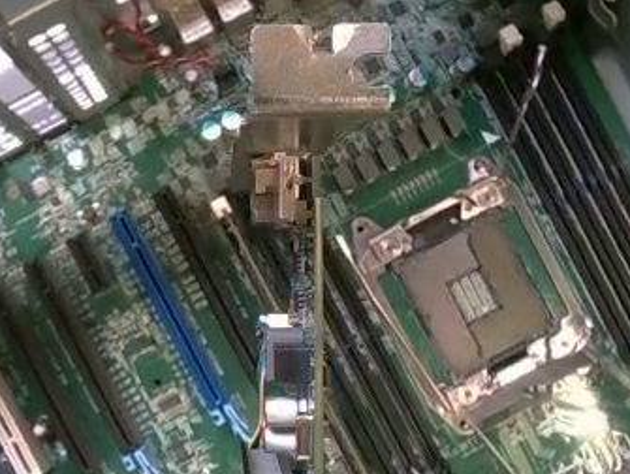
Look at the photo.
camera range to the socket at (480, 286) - 321mm
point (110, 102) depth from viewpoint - 306mm
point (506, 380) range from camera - 313mm
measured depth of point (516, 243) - 324mm
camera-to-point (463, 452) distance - 315mm
